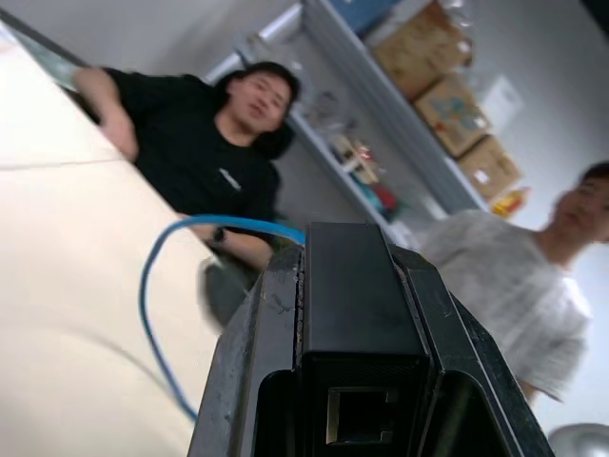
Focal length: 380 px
* **the point at (561, 245) camera depth:** 105.0 cm.
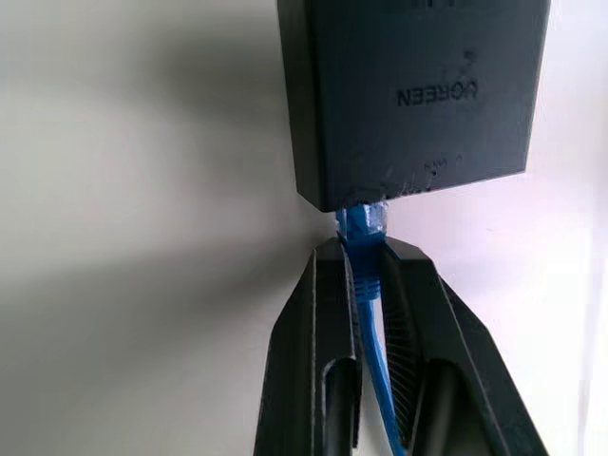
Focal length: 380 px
* **the point at (378, 378) camera depth:** 10.0 cm.
